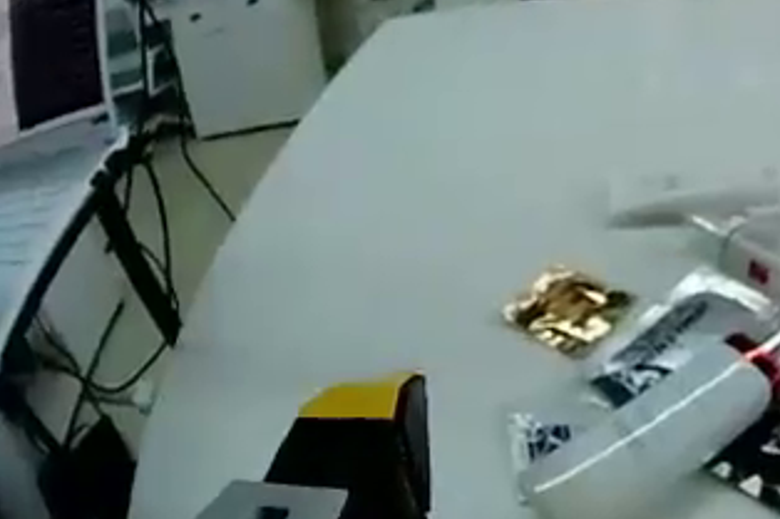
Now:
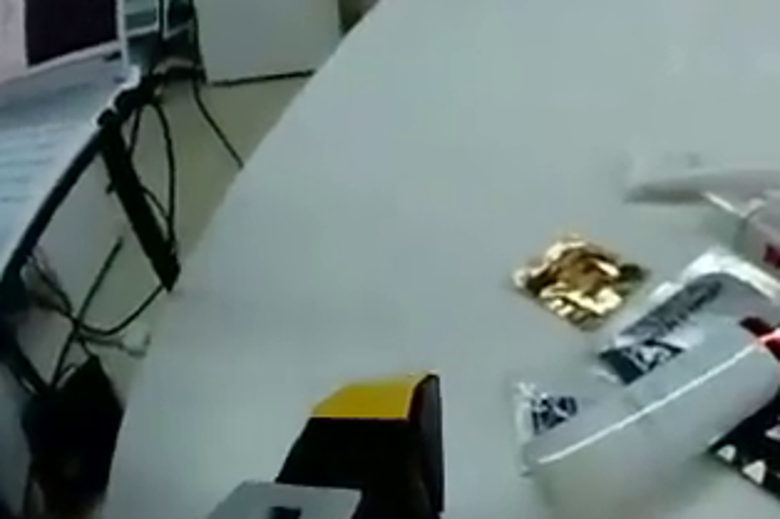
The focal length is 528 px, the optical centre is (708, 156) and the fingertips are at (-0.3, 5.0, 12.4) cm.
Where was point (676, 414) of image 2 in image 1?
[665, 435]
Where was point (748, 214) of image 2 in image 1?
[730, 232]
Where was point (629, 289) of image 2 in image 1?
[618, 315]
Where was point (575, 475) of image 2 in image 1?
[570, 500]
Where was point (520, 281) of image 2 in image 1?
[510, 316]
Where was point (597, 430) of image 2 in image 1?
[589, 456]
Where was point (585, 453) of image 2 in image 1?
[578, 478]
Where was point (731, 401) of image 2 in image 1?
[721, 418]
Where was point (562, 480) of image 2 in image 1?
[559, 506]
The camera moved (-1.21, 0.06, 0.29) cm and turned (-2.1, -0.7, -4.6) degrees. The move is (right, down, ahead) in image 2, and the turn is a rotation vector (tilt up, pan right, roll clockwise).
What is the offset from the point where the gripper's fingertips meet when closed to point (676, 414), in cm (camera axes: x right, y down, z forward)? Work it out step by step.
In image 1: (665, 435)
Lens distortion: too large to triangulate
Depth by eye ≈ 20.5 cm
Right of the camera ≈ -1.4 cm
Down from the camera ≈ 11.0 cm
From the fingertips = (right, down, depth) − fingertips = (-1.4, 11.0, 20.5) − (-0.3, 5.0, 12.4) = (-1.1, 6.0, 8.1) cm
Is that point where the fingertips would close? no
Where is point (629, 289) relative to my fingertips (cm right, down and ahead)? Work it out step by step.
In image 1: (618, 315)
Lens distortion: too large to triangulate
Depth by eye ≈ 31.2 cm
Right of the camera ≈ -4.8 cm
Down from the camera ≈ 8.1 cm
From the fingertips = (right, down, depth) − fingertips = (-4.8, 8.1, 31.2) − (-0.3, 5.0, 12.4) = (-4.5, 3.1, 18.8) cm
Is that point where the fingertips would close? no
